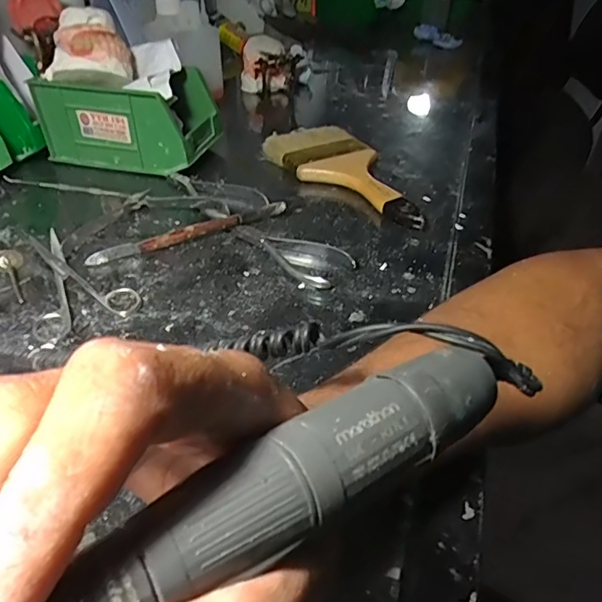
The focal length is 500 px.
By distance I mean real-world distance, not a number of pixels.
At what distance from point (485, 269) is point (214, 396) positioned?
349mm

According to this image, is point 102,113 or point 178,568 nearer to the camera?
point 178,568

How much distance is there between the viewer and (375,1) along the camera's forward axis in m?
1.20

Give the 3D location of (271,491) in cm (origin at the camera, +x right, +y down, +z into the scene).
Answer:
(-0.6, 4.1, 10.8)

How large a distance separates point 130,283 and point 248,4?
3.049 ft

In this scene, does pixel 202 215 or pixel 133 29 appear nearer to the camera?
pixel 202 215

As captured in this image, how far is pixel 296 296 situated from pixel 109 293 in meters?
0.14

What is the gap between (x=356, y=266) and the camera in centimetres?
39.5

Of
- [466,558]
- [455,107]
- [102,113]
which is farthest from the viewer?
[455,107]

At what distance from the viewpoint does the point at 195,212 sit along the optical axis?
465mm

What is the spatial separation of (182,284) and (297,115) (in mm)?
525

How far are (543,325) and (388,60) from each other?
4.022ft

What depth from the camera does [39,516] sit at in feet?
0.26

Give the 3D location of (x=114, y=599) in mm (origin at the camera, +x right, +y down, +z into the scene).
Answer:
(-34, 54, 90)

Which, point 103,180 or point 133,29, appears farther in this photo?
point 133,29

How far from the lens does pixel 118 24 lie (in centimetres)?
78.2

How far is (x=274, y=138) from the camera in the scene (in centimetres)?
56.6

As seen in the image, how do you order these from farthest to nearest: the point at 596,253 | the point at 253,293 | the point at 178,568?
the point at 253,293
the point at 596,253
the point at 178,568

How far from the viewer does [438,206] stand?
19.10 inches

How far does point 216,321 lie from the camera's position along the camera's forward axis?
0.35m

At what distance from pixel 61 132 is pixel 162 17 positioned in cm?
27.7

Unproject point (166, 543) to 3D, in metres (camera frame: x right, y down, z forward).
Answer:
(-0.026, 0.047, 0.097)

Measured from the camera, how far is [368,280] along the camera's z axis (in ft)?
1.27
